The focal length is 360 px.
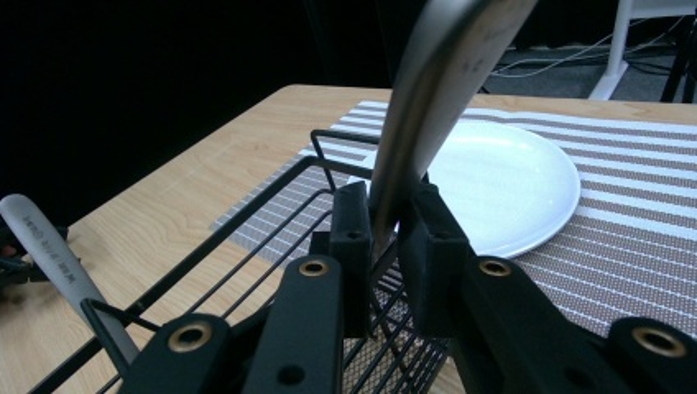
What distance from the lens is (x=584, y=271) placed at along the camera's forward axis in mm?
240

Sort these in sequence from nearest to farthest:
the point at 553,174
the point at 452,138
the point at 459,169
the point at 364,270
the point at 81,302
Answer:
the point at 364,270, the point at 81,302, the point at 553,174, the point at 459,169, the point at 452,138

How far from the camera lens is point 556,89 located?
158.3 centimetres

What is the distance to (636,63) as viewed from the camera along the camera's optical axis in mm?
1556

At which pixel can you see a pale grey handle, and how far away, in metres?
(58, 255), 0.127 metres

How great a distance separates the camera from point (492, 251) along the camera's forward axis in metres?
0.25

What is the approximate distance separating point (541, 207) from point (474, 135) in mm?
122

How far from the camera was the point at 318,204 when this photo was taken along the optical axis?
377mm

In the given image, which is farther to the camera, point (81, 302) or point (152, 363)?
point (81, 302)

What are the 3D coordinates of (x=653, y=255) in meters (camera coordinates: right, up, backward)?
(0.203, -0.039, -0.236)

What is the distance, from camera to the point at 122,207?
19.52 inches

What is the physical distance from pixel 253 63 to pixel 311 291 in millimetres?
1377

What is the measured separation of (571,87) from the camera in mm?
1557

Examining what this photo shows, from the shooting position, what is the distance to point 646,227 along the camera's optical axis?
0.832 ft

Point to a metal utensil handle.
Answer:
(428, 107)

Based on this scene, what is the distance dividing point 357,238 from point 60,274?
0.382 ft

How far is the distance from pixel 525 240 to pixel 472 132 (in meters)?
0.16

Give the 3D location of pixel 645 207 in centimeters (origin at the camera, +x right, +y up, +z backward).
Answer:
(22.3, -0.8, -26.6)

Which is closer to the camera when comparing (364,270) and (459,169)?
(364,270)
